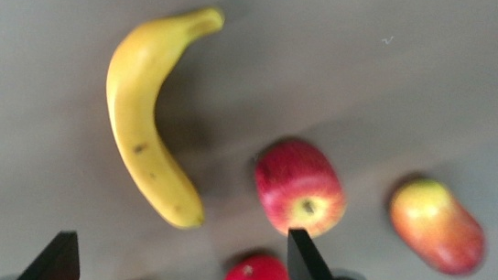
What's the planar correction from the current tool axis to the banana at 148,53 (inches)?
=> 1.1 to the left, 3.5 up
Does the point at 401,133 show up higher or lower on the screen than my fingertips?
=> higher
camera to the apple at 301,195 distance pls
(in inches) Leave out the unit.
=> 10.2
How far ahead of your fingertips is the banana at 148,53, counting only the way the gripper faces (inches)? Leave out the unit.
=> 2.9
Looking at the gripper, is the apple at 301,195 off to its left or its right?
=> right
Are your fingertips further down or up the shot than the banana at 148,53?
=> down
